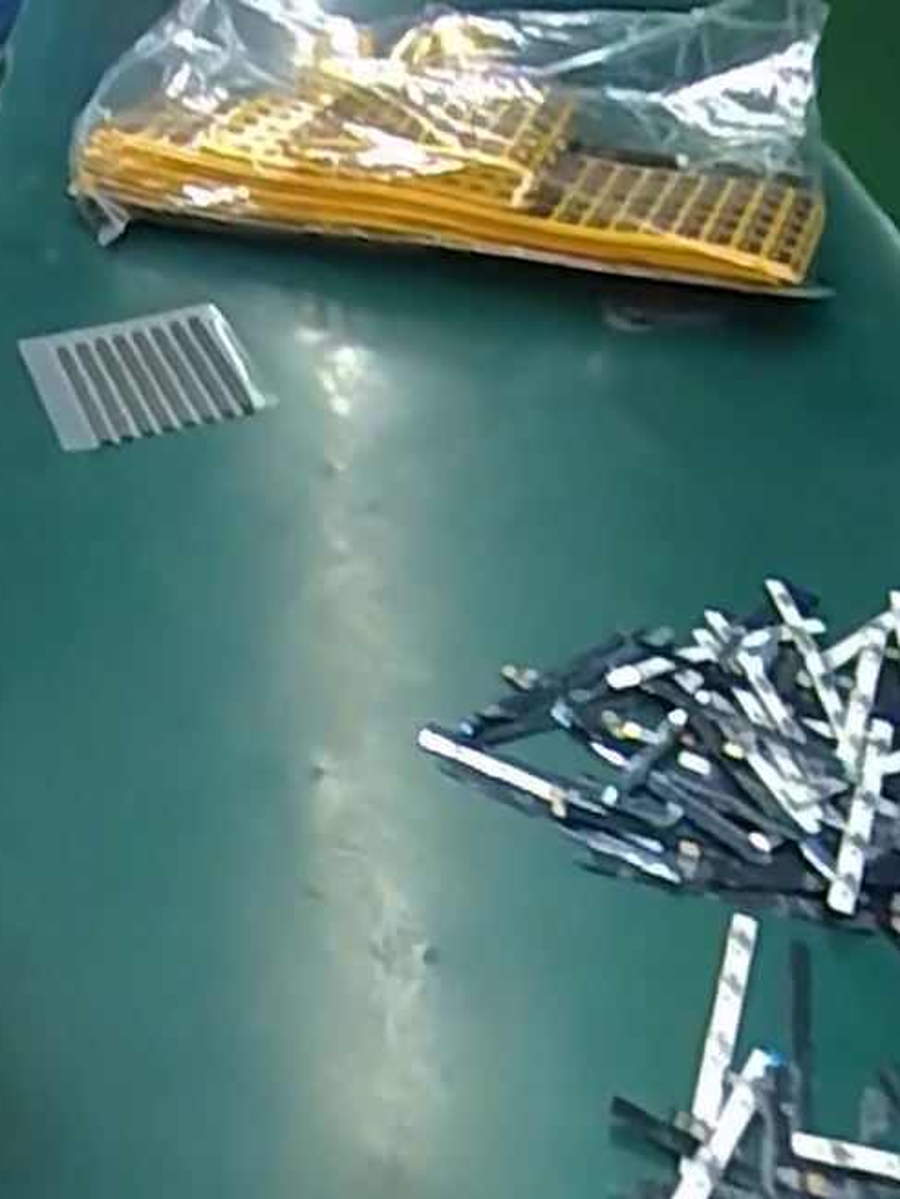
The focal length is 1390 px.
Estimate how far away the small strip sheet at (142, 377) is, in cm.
45.4
